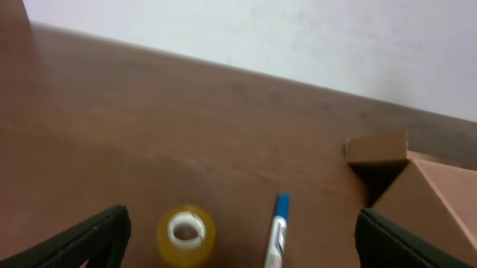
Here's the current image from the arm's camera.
- Gripper shoves the tape roll sideways, camera view: which way does it go, right or left?
- left
- A gripper heading camera-right to come level with the tape roll halts here. Which error is this, stopped short or overshot?
- overshot
